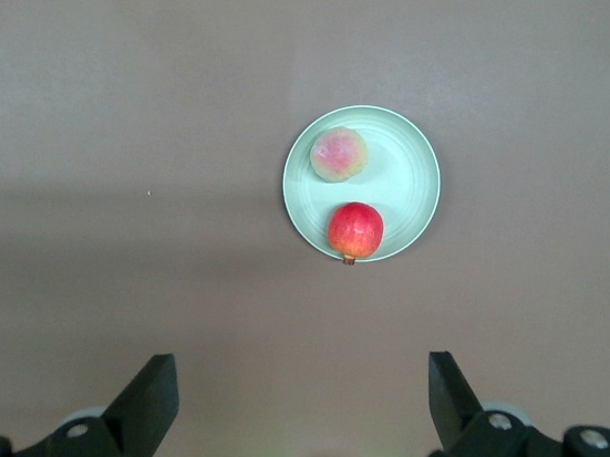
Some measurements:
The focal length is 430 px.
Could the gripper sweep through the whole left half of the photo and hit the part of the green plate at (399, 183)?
no

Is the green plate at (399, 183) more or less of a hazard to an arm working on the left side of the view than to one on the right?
less

